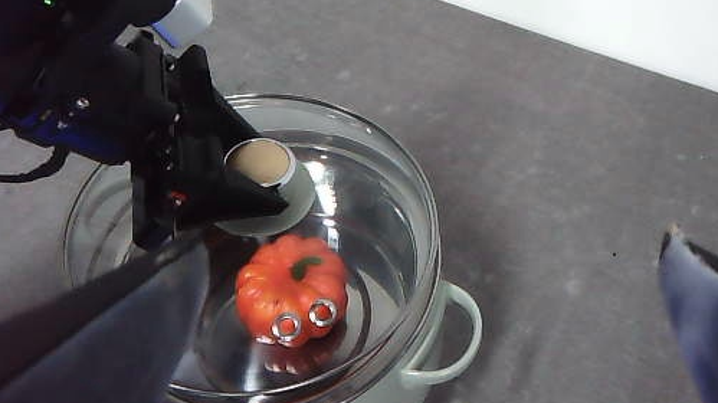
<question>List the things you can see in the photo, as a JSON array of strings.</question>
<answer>["black robot gripper", "pot with a side handle", "clear glass lid", "lid knob", "orange-red pumpkin with a green stem", "grey surface"]</answer>
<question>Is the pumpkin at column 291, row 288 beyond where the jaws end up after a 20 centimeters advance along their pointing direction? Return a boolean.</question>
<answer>true</answer>
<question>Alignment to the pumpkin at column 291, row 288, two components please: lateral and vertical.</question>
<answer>left: 9.9 centimeters, then down: 19.7 centimeters</answer>
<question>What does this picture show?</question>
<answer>A black robot gripper reaches over a pot with a glass lid on a grey surface, with a small orange-red pumpkin in view at the pot.</answer>
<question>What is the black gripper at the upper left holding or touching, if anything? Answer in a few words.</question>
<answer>The knob of the glass lid</answer>
